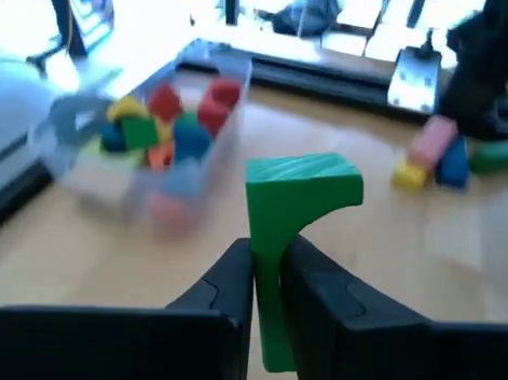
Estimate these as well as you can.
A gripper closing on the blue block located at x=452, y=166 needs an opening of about 2.7 centimetres.
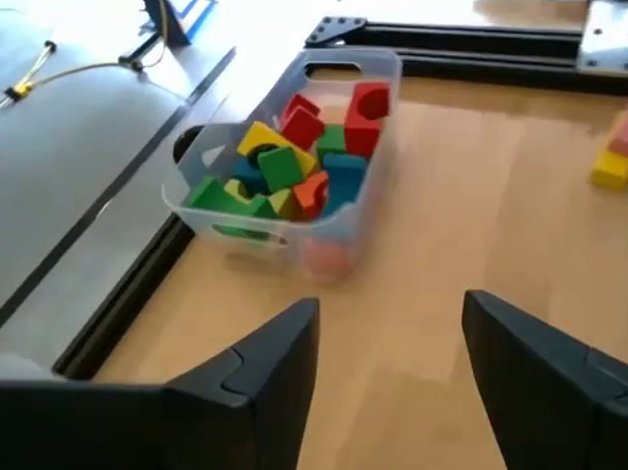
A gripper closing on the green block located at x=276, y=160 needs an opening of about 2.9 centimetres.
